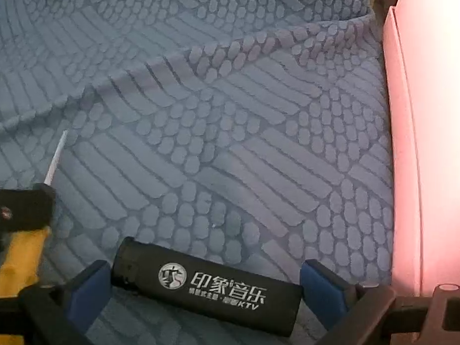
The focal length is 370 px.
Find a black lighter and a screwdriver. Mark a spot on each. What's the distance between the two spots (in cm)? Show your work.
Black lighter: pixel (169, 276), depth ≈ 13.6 cm
Screwdriver: pixel (18, 271), depth ≈ 15.5 cm
Offset in the image plane ≈ 7.6 cm
Depth offset = 15.5 - 13.6 = 1.9 cm
Straight-line distance = √(offset in the image plane² + depth offset²) = √(7.6² + 1.9²) = 7.8 cm
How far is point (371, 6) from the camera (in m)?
0.272
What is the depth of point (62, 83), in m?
0.261
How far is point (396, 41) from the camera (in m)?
0.239
